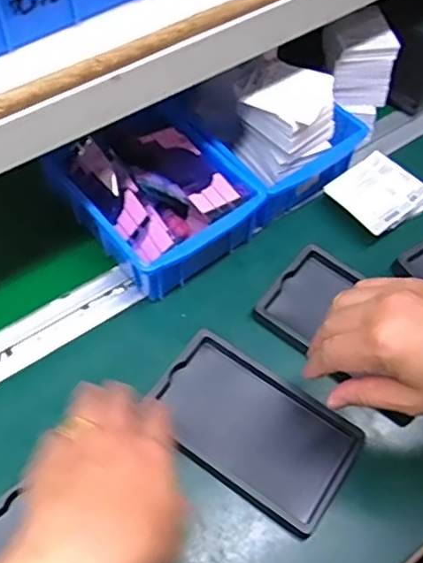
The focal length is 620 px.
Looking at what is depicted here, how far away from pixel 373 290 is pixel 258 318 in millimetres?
162

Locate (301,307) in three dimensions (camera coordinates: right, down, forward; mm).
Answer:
(80, 23, 548)

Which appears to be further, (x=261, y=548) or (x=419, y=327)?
(x=261, y=548)

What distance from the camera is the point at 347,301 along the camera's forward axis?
39.9cm

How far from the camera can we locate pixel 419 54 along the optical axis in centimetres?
78.2

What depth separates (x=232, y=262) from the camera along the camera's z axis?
1.884 ft

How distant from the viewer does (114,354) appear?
1.738 ft

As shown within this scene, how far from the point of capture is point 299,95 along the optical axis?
537 mm

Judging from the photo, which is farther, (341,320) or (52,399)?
(52,399)

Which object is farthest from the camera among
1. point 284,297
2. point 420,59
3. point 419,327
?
point 420,59

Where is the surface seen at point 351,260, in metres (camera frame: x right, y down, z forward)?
(0.130, -0.020, 0.572)

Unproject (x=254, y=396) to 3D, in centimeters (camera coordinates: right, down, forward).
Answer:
(3.6, 9.5, 51.3)

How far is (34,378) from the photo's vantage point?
52.1cm

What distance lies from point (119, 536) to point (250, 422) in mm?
227

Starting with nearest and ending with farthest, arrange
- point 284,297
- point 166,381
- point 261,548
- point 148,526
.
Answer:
point 148,526 → point 261,548 → point 166,381 → point 284,297

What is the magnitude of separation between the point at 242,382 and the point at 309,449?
0.076 m

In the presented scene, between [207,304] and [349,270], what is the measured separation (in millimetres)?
134

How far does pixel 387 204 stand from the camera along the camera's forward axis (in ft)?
1.917

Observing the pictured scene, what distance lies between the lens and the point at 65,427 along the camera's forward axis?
37.0cm

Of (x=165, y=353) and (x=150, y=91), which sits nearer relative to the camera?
(x=150, y=91)

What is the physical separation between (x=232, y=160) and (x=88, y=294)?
0.178 metres

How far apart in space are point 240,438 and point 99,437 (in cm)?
18.3

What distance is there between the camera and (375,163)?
61.2cm
